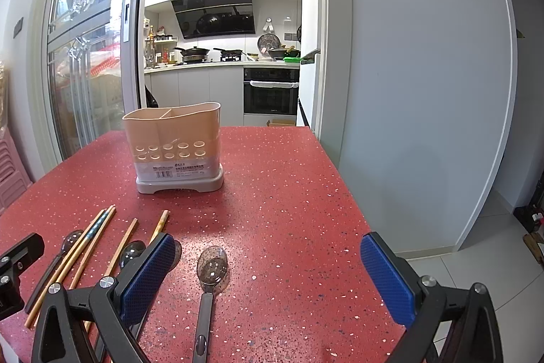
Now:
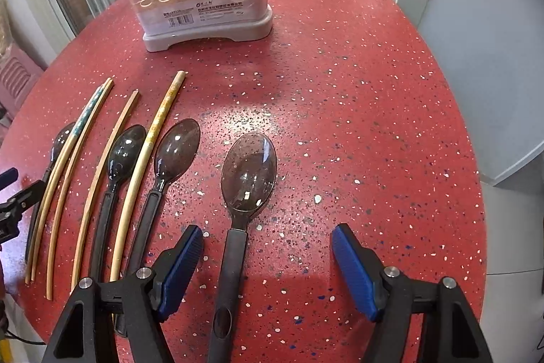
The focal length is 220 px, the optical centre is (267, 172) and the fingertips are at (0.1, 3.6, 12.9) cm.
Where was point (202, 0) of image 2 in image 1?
[178, 162]
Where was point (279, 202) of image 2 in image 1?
[231, 281]
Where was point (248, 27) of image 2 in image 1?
[207, 182]
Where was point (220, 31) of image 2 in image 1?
[190, 184]
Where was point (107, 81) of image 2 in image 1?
[111, 207]
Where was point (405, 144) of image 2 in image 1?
[311, 241]
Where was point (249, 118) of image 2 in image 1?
[210, 240]
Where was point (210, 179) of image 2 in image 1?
[189, 272]
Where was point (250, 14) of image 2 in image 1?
[208, 173]
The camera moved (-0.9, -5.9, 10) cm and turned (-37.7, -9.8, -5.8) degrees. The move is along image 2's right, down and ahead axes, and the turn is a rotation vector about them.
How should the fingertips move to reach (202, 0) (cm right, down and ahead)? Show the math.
Same point in image 1: (178, 162)
Lens distortion: too large to triangulate
Depth ≈ 16.0 cm
Right of the camera ≈ -6.3 cm
Down from the camera ≈ -16.8 cm
From the fingertips = (right, down, depth) - fingertips = (-6.3, -16.8, 16.0) - (0.1, 3.6, 12.9) = (-6.4, -20.4, 3.1) cm
Would the fingertips close on that exact spot? no
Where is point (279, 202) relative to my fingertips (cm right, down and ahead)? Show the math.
Same point in image 1: (231, 281)
Lens distortion: too large to triangulate
Depth ≈ 13.3 cm
Right of the camera = (x - centre x) · depth / focal length = (279 - 267) · 13.3 / 220 = 0.7 cm
Down from the camera = (y - centre y) · depth / focal length = (202 - 172) · 13.3 / 220 = 1.8 cm
From the fingertips = (right, down, depth) - fingertips = (0.7, 1.8, 13.3) - (0.1, 3.6, 12.9) = (0.6, -1.8, 0.4) cm
Would the fingertips close on that exact spot? maybe
